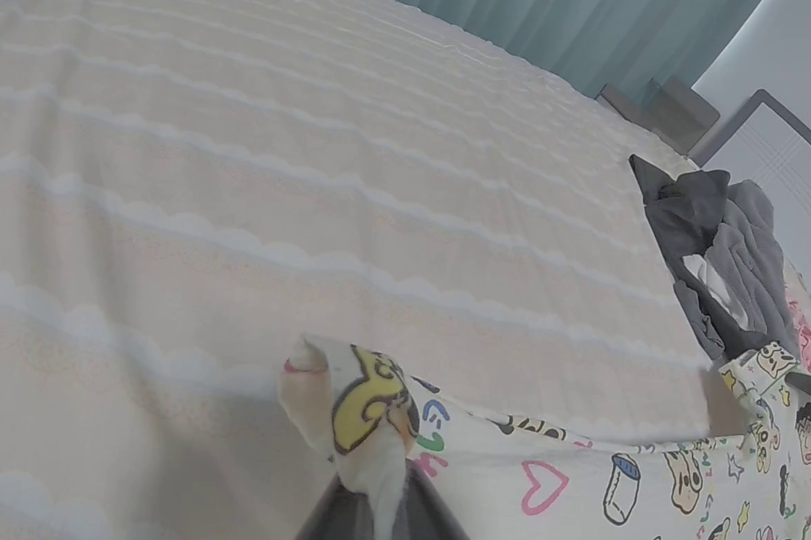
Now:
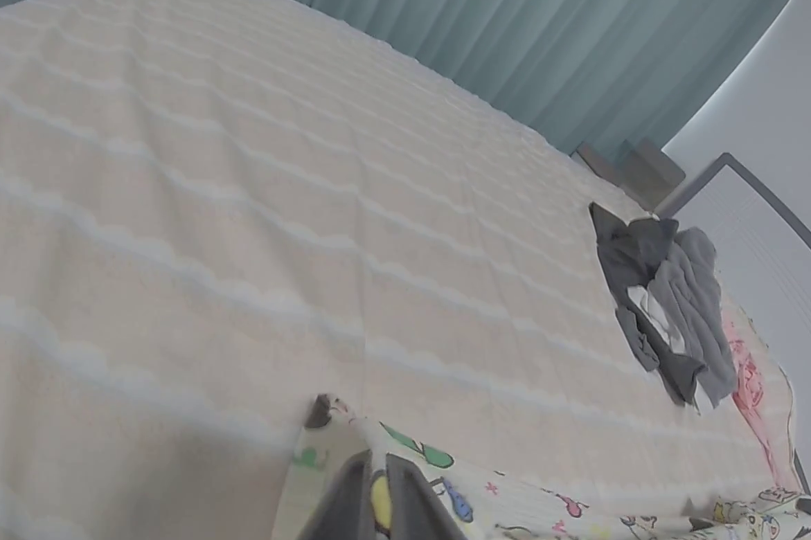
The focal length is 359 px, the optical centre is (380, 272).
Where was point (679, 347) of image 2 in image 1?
[742, 323]
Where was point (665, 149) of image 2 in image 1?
[695, 88]
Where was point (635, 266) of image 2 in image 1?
[689, 231]
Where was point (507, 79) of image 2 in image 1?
[521, 22]
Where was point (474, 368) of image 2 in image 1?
[526, 411]
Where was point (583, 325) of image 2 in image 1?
[643, 315]
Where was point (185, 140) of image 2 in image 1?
[129, 148]
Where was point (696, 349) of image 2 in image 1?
[759, 325]
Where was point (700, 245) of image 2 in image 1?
[757, 201]
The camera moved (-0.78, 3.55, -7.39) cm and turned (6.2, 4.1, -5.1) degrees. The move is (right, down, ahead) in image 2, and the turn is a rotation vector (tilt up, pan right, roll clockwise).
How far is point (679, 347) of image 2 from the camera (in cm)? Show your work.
Match in image 1: (742, 323)
Lens distortion: too large to triangulate
Depth ~ 44.7 cm
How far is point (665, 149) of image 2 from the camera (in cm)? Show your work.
Match in image 1: (695, 88)
Lens distortion: too large to triangulate
Depth ~ 143.2 cm
